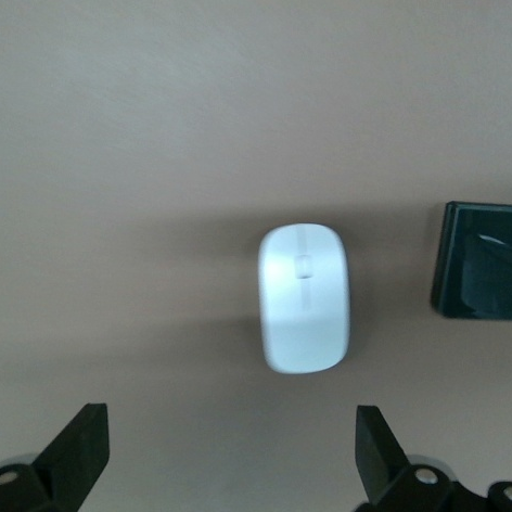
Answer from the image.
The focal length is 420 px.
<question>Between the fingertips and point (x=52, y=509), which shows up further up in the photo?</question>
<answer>the fingertips</answer>
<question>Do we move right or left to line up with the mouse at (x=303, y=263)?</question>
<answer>right</answer>
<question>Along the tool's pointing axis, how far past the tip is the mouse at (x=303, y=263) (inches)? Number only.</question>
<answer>5.2</answer>
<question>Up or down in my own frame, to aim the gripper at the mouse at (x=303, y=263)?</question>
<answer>up</answer>
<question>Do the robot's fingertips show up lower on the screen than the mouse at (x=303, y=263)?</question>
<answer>yes</answer>
